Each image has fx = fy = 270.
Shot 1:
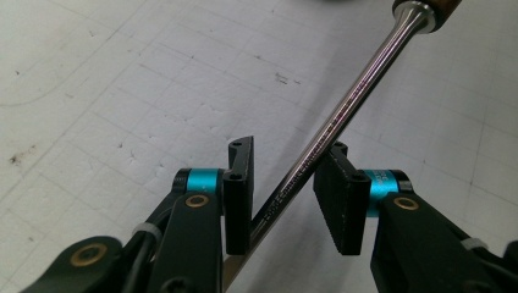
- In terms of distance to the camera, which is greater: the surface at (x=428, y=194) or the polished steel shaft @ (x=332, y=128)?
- The surface at (x=428, y=194).
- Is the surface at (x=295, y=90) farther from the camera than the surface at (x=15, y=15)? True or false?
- False.
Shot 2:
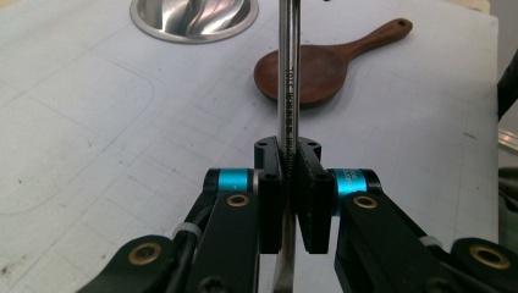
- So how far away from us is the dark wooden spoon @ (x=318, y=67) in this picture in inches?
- 10.0 in.
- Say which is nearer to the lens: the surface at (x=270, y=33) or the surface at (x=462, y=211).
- The surface at (x=462, y=211).
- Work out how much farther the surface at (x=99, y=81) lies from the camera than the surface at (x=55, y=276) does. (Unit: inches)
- 3.6 in.
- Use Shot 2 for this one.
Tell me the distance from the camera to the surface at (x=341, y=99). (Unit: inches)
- 9.8 in.
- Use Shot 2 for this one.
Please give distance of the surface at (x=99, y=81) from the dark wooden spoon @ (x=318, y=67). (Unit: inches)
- 8.1 in.
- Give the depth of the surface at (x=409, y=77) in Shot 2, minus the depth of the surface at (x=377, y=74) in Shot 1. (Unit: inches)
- 7.2 in.
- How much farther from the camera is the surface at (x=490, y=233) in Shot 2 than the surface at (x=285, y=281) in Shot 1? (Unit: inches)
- 2.7 in.
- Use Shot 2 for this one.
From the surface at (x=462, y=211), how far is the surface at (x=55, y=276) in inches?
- 10.6 in.
